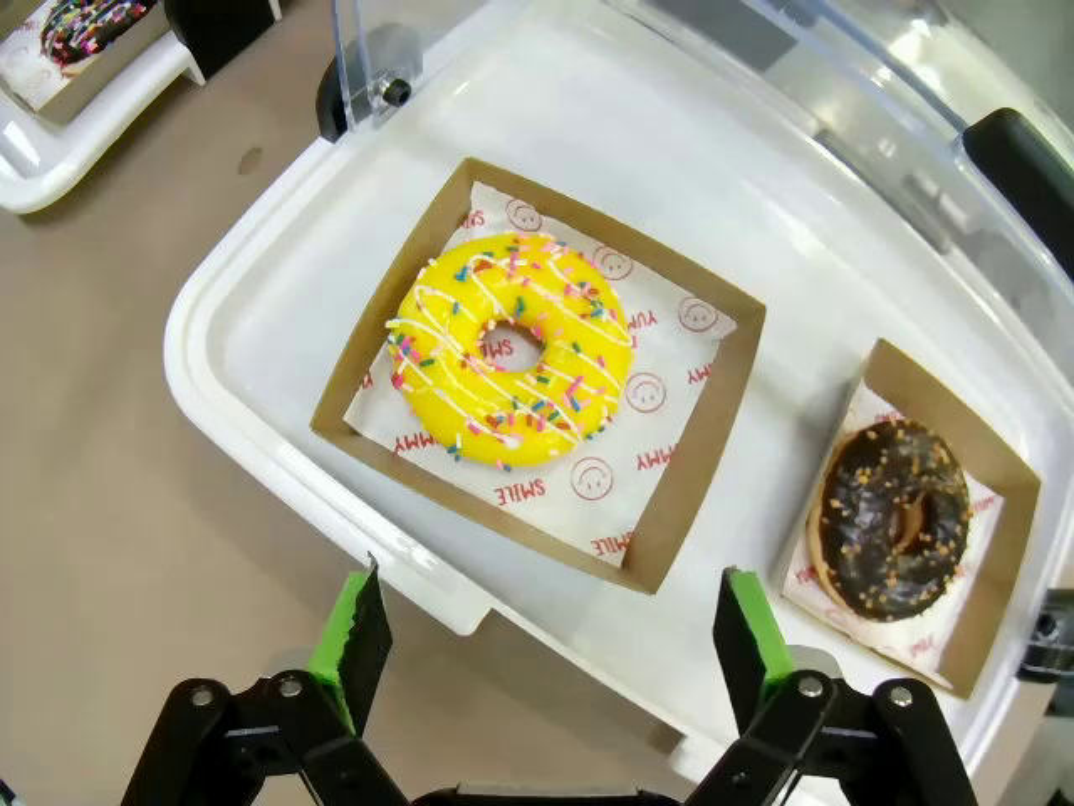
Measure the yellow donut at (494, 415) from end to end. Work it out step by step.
Real span ≈ 8.7 cm
Opposite edges: (420, 417), (605, 280)
Apparent span = √((605 − 420)² + (417 − 280)²) = 230 px
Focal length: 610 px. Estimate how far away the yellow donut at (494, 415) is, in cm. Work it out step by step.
Distance from the camera = focal length × real span / apparent span = 610 × 8.7 / 230 = 23.1 cm
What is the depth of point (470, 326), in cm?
22.2
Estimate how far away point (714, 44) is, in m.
0.27
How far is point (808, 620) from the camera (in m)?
0.25
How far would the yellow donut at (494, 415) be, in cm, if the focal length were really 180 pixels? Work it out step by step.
Distance from the camera = focal length × real span / apparent span = 180 × 8.7 / 230 = 6.8 cm
